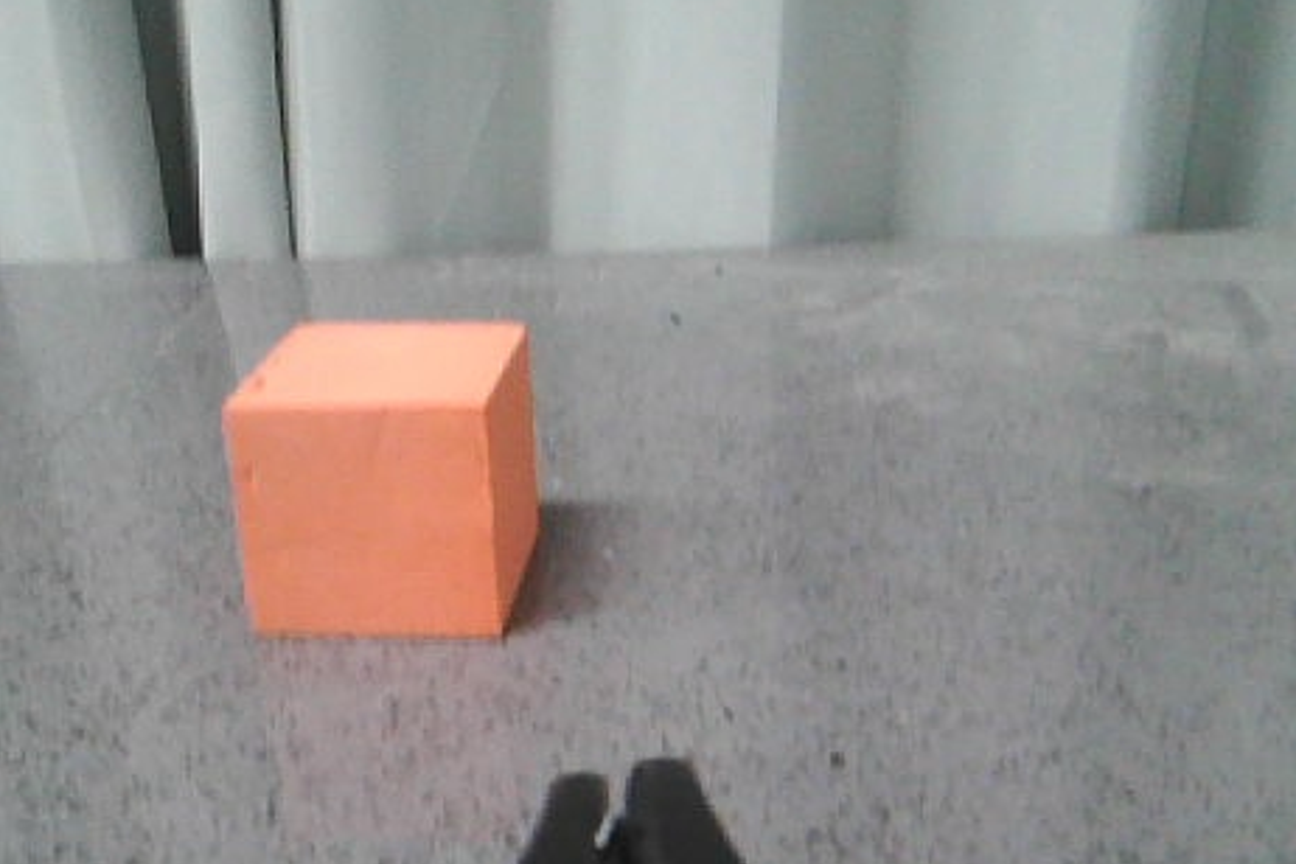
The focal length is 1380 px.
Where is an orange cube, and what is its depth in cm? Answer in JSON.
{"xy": [380, 436], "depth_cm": 31.1}
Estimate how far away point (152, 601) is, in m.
0.354
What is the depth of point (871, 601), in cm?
34.2
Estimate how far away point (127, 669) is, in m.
0.324
